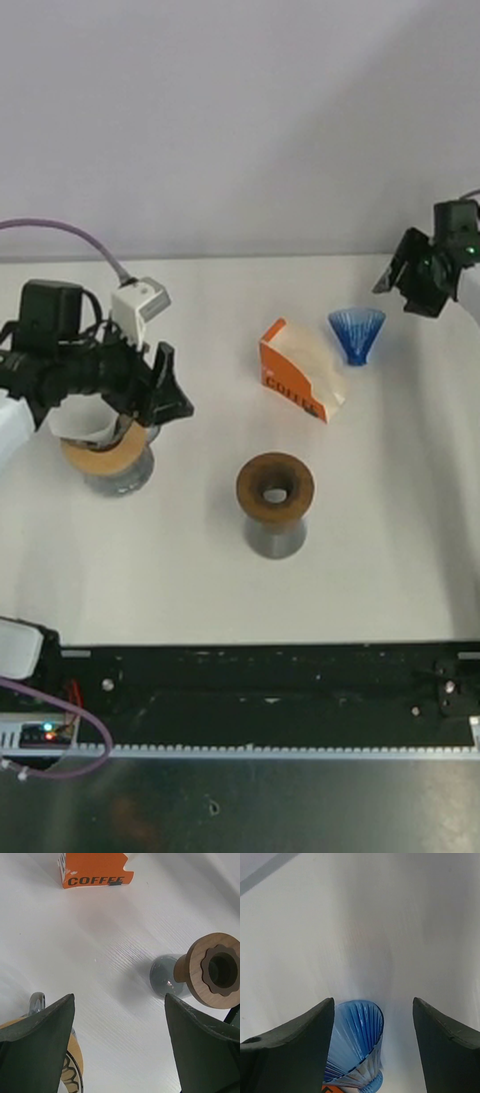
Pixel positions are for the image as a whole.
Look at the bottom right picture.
Compute the distance from the fingertips to the dripper at 354,1048. [m]
Approximately 0.092 meters.
